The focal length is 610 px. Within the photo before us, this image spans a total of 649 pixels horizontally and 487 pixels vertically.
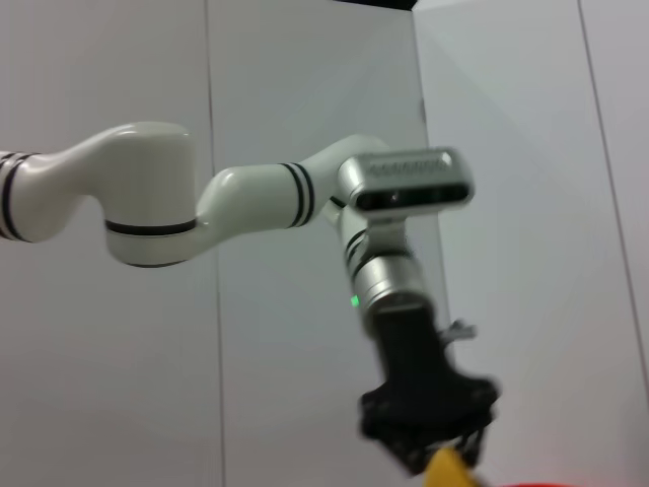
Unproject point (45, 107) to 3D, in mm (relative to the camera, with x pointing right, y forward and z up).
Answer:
(-426, 923, 206)

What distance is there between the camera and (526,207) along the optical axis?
0.894m

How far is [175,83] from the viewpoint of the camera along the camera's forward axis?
1006mm

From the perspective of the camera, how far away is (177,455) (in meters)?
0.852

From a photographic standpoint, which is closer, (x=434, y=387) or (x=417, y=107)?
(x=434, y=387)

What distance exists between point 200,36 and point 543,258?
660mm

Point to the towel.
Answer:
(447, 471)

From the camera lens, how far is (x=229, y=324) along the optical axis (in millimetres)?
920

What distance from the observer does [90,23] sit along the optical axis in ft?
3.212

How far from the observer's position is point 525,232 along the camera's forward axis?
891mm

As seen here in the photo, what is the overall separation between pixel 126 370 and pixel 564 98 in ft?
2.315

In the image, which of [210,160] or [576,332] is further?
[210,160]

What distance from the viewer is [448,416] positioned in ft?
1.638

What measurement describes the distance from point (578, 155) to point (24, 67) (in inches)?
31.63

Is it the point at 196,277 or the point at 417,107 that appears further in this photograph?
the point at 417,107

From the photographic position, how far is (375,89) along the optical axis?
3.750 ft

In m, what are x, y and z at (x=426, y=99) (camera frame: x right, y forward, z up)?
(0.180, 1.165, 0.275)

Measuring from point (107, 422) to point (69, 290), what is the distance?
7.37 inches
